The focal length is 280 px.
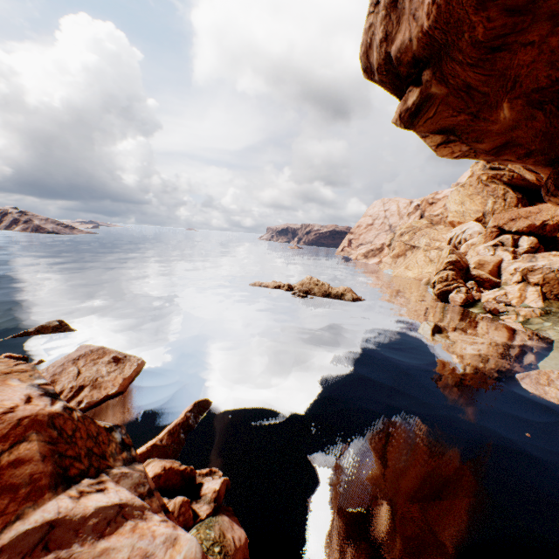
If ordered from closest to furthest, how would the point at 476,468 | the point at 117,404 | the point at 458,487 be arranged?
the point at 458,487 < the point at 476,468 < the point at 117,404

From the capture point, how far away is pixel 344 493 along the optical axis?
32.7 feet

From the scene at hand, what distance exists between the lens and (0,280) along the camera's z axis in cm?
3584

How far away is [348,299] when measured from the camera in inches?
1540

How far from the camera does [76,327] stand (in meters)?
22.6

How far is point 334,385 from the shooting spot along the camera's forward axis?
1697 cm

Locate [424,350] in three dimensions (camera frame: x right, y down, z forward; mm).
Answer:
(12227, 5985, 23500)

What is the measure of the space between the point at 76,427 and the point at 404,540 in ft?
32.8

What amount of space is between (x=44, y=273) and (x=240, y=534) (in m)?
48.4

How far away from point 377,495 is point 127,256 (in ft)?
238

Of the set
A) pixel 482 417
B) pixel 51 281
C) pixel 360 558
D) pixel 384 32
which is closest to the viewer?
pixel 360 558

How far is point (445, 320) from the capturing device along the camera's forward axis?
32.9 m

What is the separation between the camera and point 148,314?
27.2 m

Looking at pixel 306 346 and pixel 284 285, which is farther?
pixel 284 285

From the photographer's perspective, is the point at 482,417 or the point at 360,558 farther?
the point at 482,417

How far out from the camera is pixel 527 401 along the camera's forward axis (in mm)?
16859

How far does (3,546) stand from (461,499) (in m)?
12.9

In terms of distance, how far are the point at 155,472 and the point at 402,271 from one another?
228ft

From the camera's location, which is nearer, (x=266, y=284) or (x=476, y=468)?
(x=476, y=468)

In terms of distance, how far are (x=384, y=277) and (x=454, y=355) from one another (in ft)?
147

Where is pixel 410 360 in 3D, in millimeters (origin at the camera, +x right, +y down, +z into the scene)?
(10082, 6197, 21438)

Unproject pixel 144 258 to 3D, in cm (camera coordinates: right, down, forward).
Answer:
(-3265, -518, 6762)

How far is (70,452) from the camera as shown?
148 inches
